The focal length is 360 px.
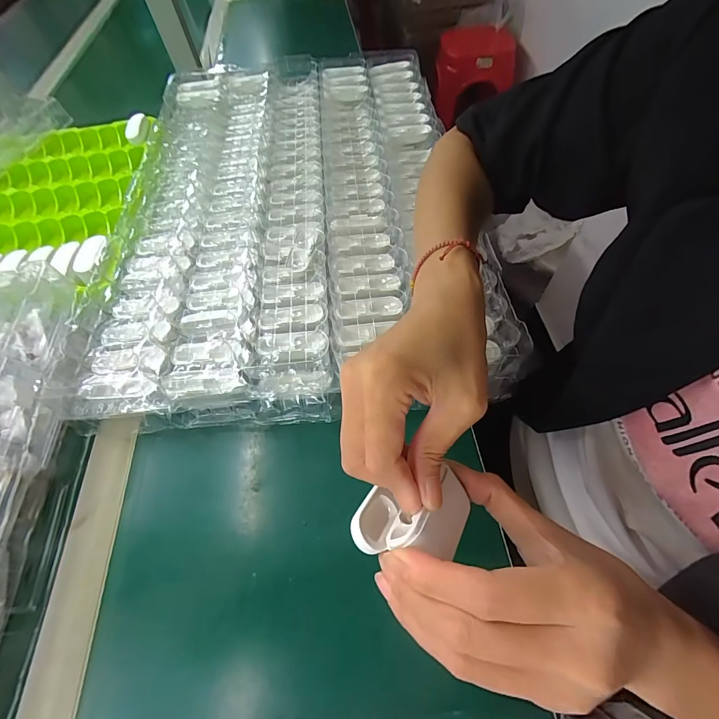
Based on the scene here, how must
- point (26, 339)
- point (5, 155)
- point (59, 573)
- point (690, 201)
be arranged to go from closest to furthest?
point (690, 201), point (59, 573), point (26, 339), point (5, 155)

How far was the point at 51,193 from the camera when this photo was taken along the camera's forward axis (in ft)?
1.740

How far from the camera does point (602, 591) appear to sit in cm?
14.6

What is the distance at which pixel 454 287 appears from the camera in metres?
0.207

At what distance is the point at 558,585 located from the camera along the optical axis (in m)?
0.146

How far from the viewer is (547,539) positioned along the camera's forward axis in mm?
181

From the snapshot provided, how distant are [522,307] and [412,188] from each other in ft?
2.860

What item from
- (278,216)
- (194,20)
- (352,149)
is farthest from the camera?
(194,20)

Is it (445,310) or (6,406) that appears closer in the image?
(445,310)

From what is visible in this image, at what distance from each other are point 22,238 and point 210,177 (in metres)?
0.281

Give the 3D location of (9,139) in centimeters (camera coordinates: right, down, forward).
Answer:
(-55.3, -34.7, 56.7)

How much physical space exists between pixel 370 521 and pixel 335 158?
0.448m

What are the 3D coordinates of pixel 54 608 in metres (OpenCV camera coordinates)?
(-0.226, 0.184, 0.265)

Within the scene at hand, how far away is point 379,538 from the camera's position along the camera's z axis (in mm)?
190

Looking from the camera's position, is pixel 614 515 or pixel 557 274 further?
pixel 557 274

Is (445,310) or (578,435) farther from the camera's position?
(578,435)

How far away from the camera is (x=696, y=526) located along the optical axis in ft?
0.732

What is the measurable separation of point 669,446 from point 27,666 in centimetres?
45.8

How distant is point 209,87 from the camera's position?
1.869 ft

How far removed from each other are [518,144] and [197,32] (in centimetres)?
219.5

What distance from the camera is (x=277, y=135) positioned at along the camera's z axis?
0.515 metres

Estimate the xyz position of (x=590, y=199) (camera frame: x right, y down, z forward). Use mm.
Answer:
(166, -115, 258)

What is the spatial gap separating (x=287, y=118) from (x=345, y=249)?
30.2 cm
